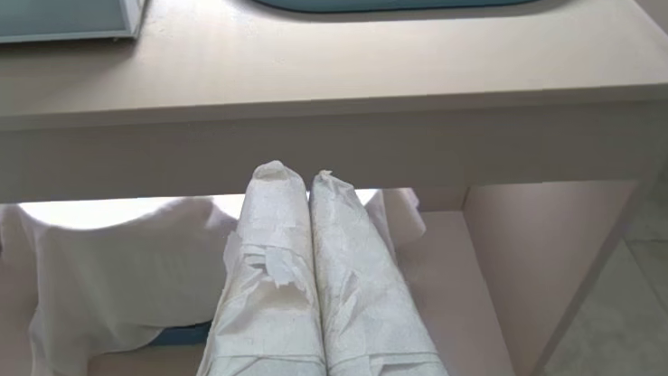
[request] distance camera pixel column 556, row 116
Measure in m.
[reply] Maybe 0.491 m.
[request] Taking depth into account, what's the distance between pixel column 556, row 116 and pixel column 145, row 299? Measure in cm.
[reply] approx 53.2 cm
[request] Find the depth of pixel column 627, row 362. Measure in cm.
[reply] I'd estimate 131.5 cm.
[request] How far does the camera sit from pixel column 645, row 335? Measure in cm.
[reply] Around 136.8 cm.
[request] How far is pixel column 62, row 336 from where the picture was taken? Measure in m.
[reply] 0.761 m, roughly.
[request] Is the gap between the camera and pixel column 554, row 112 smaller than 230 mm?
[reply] no
